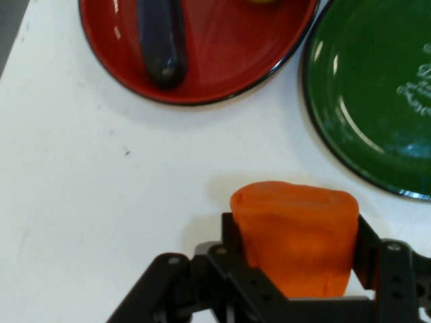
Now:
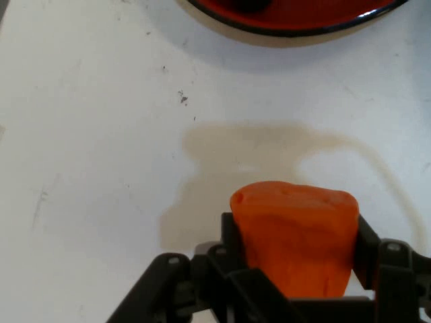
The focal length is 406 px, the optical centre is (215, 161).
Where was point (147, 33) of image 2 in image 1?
[98, 107]
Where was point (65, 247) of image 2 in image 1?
[41, 277]
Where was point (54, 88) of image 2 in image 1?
[30, 152]
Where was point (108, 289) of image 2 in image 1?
[76, 309]
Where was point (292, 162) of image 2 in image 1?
[208, 196]
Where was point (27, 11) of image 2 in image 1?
[9, 95]
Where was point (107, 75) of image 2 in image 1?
[70, 139]
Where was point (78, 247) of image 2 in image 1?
[51, 277]
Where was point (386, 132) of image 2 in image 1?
[272, 170]
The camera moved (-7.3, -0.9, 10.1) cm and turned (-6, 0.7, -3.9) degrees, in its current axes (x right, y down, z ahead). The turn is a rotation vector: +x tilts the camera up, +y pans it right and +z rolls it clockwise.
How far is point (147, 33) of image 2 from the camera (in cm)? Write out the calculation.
Same point in image 1: (98, 107)
Lens distortion: small
With the camera's turn undone = (98, 107) rotated by (6, -0.7, 3.9) degrees = (96, 54)
Parallax in x = 96 - 147 = -51 px
Pixels from centre = 96 - 215 = -119 px
Depth = (focal length * move right - pixels from centre * move ahead) / parallax = (406 * (-7.3) - (-119) * 10.1) / (-51) = (-2963.8 - (-1201.9)) / (-51) = -1761.9 / (-51) = 34.5 cm
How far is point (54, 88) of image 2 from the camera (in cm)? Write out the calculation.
Same point in image 1: (30, 152)
Lens distortion: small
With the camera's turn undone = (30, 152) rotated by (6, -0.7, 3.9) degrees = (25, 96)
Parallax in x = 25 - 54 = -29 px
Pixels from centre = 25 - 215 = -190 px
Depth = (focal length * move right - pixels from centre * move ahead) / parallax = (406 * (-7.3) - (-190) * 10.1) / (-29) = (-2963.8 - (-1919)) / (-29) = -1044.8 / (-29) = 36.0 cm
